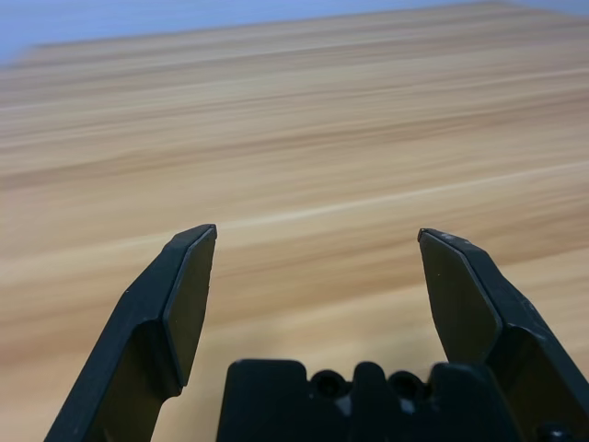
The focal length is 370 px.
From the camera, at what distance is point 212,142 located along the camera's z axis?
0.388m

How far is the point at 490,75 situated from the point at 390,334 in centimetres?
46.2

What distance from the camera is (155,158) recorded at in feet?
1.208

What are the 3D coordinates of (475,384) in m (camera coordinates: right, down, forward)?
(0.031, 0.028, 0.062)

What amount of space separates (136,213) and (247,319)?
150 millimetres

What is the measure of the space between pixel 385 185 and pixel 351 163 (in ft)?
0.157

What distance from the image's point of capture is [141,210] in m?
0.299

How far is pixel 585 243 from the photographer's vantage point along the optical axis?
0.769 ft

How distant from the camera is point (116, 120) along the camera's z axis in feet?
1.408

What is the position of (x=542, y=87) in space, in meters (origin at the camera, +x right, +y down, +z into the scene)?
(0.316, -0.173, 0.459)

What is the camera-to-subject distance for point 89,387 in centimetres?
6.3

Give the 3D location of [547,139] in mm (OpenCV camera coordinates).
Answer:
(246, -82, 352)

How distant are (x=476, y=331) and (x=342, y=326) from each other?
115 mm

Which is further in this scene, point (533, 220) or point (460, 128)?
point (460, 128)

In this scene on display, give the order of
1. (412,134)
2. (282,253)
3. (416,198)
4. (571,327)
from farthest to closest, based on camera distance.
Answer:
(412,134)
(416,198)
(282,253)
(571,327)

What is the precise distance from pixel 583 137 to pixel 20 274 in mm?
489

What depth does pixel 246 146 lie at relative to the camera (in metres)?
0.379

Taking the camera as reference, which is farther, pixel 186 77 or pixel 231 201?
pixel 186 77

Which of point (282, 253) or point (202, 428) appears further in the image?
point (282, 253)

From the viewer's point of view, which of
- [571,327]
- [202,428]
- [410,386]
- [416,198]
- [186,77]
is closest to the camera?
[410,386]

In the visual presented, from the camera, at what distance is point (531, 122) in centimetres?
38.4

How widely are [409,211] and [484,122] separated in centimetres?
19.3

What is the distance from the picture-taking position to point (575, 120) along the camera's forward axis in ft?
1.248
